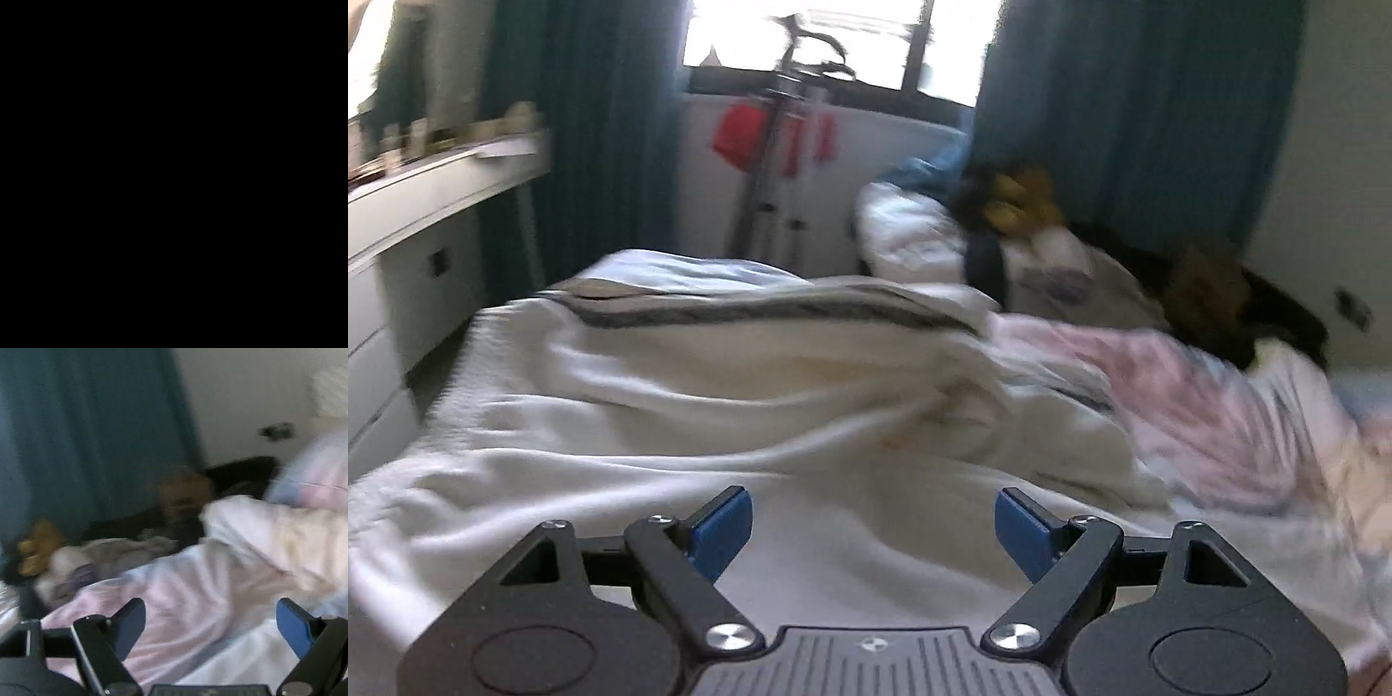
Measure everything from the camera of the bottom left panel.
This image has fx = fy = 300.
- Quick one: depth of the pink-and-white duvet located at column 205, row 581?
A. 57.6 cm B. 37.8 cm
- A
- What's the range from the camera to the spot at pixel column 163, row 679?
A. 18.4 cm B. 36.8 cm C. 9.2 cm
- B
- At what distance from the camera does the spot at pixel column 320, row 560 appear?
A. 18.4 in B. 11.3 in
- A
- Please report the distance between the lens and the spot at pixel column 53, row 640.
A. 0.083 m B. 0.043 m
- A
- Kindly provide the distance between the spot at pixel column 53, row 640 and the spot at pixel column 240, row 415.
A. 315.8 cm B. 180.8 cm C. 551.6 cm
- B
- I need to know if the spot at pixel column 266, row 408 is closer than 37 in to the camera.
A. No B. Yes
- A
